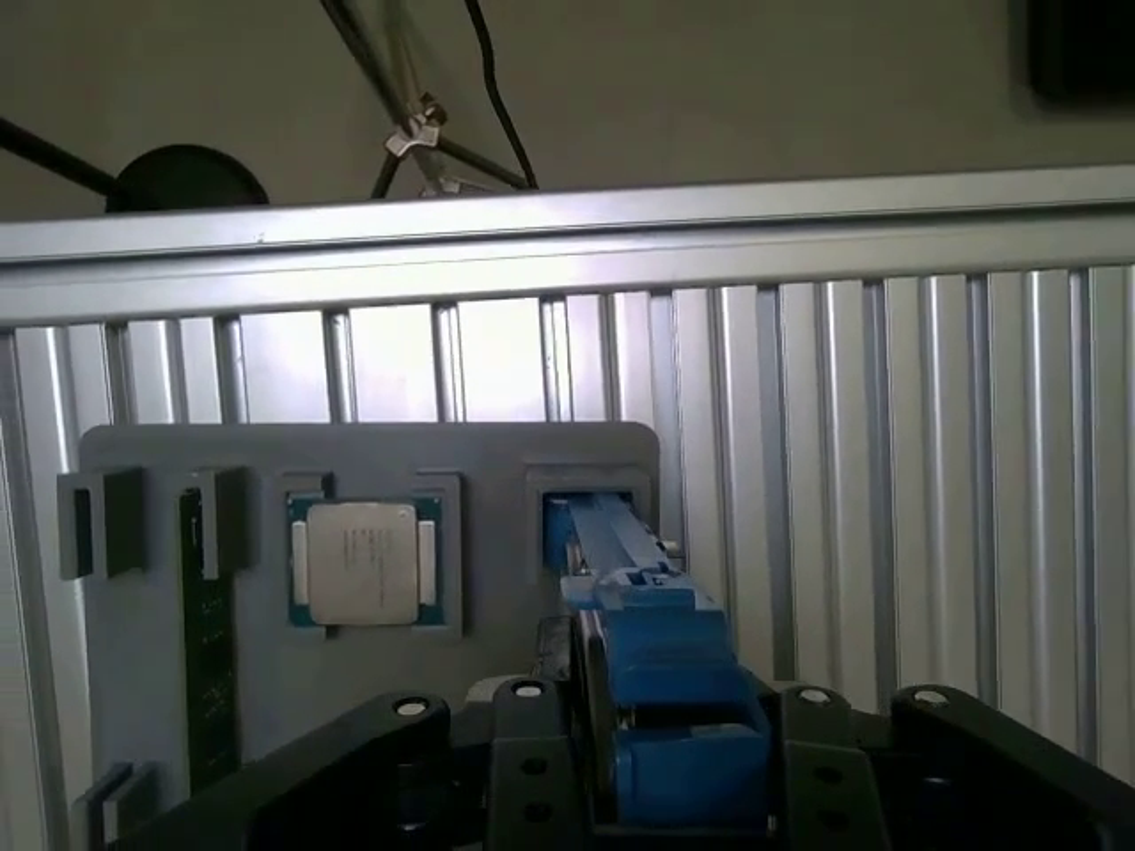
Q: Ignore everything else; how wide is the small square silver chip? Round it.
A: 4 cm
